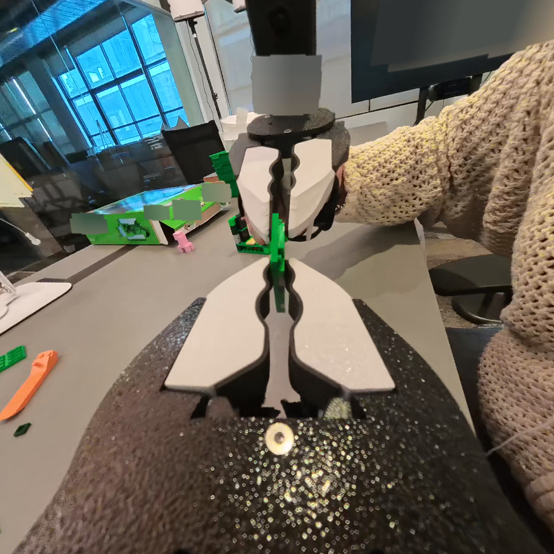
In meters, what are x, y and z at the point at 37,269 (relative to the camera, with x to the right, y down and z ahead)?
(-2.848, -0.091, 2.769)

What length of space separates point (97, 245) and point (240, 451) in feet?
2.385

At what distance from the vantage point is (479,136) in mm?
247

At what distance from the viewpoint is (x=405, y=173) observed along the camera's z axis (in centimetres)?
27.7

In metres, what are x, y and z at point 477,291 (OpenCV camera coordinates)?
(0.327, 0.023, 0.379)

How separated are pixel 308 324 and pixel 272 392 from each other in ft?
0.404

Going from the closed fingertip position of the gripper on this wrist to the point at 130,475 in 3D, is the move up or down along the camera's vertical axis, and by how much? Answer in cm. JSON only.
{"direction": "down", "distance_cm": 4.7}

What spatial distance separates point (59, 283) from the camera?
433 mm

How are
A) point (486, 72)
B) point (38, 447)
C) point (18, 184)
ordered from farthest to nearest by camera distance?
point (486, 72), point (18, 184), point (38, 447)

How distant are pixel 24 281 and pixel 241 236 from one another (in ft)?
1.605

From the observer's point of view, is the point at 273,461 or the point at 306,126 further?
the point at 306,126

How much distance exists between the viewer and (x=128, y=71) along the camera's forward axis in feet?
12.635

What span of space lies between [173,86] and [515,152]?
516.1 centimetres

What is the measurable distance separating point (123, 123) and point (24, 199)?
237.7cm

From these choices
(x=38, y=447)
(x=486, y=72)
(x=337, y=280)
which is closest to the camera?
(x=38, y=447)

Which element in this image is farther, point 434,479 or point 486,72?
point 486,72

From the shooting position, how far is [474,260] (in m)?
0.429

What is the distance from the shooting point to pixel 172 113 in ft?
13.601

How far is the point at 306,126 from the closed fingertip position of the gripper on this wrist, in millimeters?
117

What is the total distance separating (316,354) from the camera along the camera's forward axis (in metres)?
0.072

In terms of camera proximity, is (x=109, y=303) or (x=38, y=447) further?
(x=109, y=303)

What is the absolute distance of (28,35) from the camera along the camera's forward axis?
10.847 ft

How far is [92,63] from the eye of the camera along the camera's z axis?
3.847m

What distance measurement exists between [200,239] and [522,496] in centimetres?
53.8

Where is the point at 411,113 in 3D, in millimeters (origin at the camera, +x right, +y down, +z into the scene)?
(1818, -2213, 3152)

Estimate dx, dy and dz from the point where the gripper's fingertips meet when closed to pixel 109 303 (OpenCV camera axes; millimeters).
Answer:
(-250, 48, 201)

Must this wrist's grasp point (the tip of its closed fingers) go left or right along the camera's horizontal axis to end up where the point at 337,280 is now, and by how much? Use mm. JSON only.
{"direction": "right", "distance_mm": 72}
